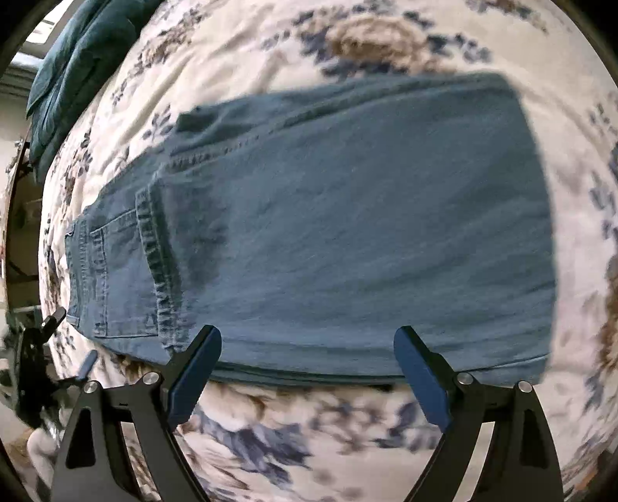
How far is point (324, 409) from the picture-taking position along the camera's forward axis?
0.17 m

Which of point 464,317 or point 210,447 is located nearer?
point 464,317

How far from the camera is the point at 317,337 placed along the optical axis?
0.545 feet

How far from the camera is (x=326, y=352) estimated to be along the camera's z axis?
0.16 m

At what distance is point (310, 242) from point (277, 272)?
1.40 inches

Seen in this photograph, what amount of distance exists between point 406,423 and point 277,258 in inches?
7.08

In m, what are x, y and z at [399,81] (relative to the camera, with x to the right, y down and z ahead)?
(0.077, -0.145, 0.153)

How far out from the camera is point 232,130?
20.6 cm

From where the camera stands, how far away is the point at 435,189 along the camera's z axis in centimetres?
14.6

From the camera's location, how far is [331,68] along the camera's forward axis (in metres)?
0.19

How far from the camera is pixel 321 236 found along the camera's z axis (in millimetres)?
173

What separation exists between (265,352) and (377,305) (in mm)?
93

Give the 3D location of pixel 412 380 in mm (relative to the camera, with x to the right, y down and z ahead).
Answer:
(44, 54, 82)

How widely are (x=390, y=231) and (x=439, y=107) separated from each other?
0.377 feet

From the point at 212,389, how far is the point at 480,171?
31.5 centimetres

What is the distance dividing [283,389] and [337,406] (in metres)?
0.05

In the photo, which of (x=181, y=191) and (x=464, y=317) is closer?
(x=464, y=317)

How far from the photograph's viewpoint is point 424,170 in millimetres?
150

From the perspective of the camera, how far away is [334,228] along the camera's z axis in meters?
0.17

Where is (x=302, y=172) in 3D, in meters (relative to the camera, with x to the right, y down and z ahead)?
(-0.005, -0.062, 0.179)
